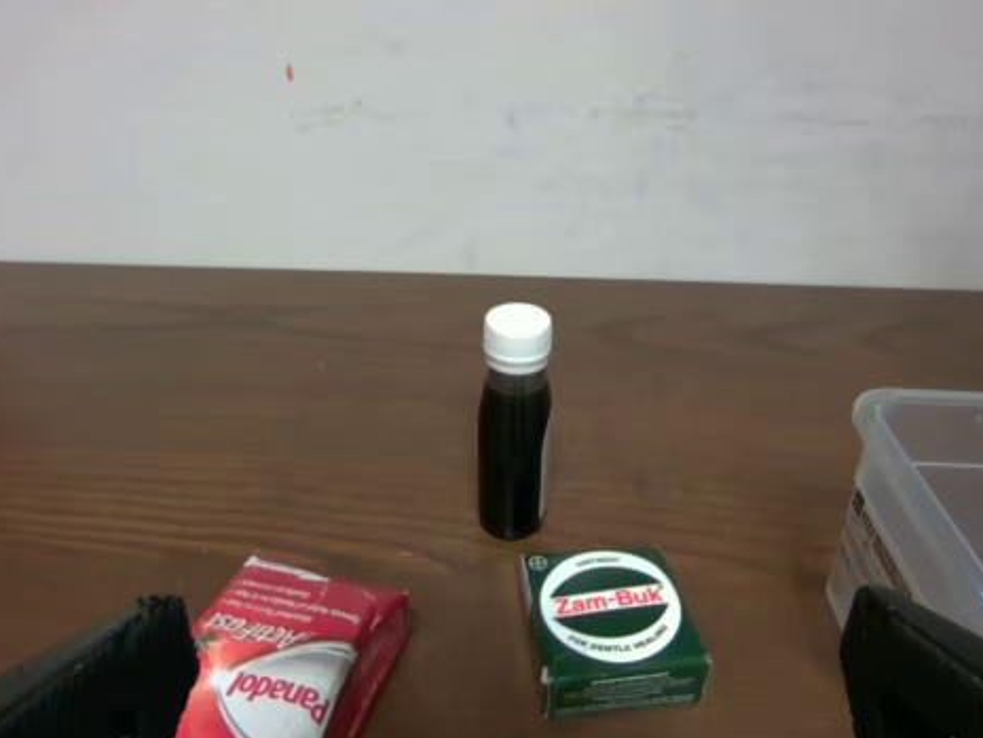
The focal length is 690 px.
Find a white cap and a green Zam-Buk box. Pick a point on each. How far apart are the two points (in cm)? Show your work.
White cap: pixel (518, 324), depth ~ 29.1 cm
Green Zam-Buk box: pixel (620, 654), depth ~ 25.8 cm
Offset across the image ~ 13.2 cm
Depth offset = 29.1 - 25.8 = 3.3 cm
Straight-line distance = sqrt(offset across the image**2 + depth offset**2) = sqrt(13.2**2 + 3.3**2) = 13.6 cm
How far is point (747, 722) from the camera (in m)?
0.262
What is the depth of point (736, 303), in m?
0.578
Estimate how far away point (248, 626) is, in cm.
25.4
